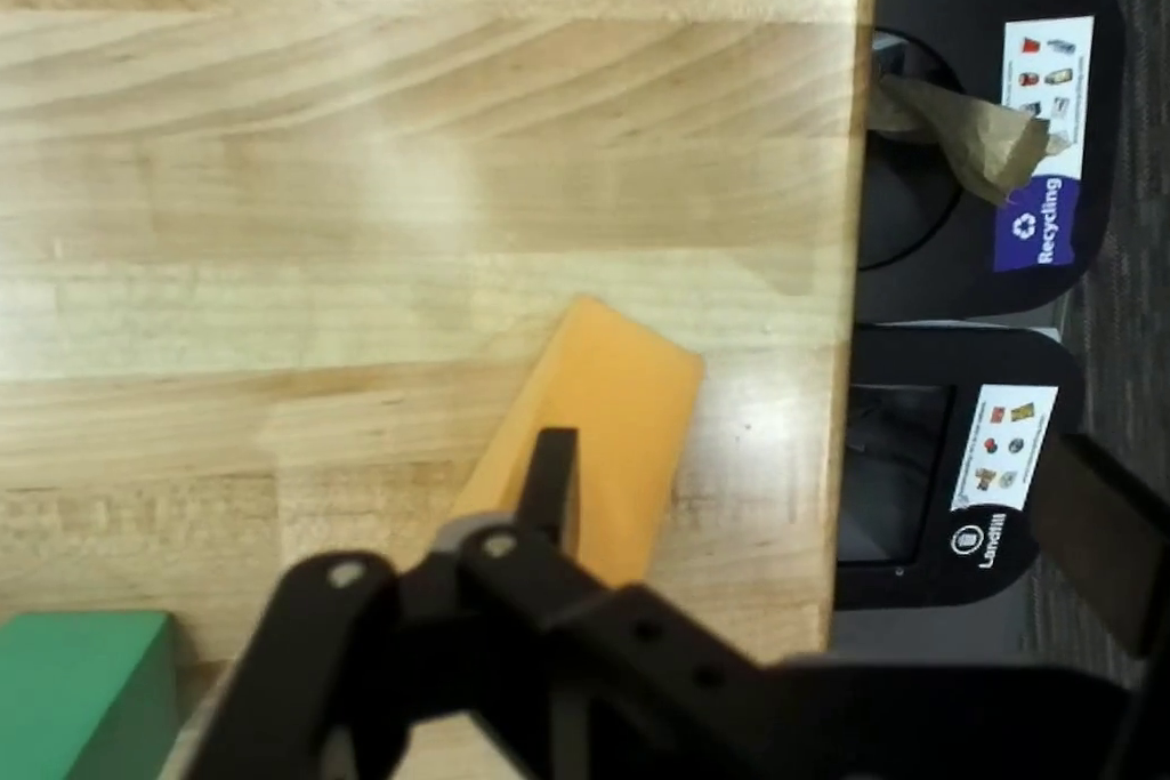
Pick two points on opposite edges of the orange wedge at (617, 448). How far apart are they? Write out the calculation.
Real span ≈ 4.2 cm
Opposite edges: (511, 404), (676, 473)
Span in pixels = sqrt((676 - 511)^2 + (473 - 404)^2) = 179 px
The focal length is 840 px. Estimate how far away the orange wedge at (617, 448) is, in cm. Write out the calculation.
Distance from the camera = focal length * real span / span in pixels = 840 * 4.2 / 179 = 19.7 cm
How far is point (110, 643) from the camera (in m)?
0.201
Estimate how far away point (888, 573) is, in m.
0.841
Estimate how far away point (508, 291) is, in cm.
21.0
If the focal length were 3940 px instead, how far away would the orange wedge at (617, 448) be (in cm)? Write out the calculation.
Distance from the camera = focal length * real span / span in pixels = 3940 * 4.2 / 179 = 92.4 cm
